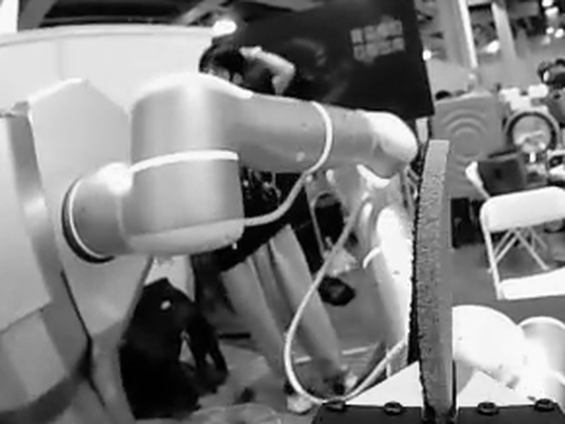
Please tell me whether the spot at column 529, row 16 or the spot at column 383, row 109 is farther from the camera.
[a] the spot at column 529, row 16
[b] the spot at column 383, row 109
a
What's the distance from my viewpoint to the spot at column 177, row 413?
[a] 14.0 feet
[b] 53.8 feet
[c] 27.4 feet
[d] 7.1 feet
d
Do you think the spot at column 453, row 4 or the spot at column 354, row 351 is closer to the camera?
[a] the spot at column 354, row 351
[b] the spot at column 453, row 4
a
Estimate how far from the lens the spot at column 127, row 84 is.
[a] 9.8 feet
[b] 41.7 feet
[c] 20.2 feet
a
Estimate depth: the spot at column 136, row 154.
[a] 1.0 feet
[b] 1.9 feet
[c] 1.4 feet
c
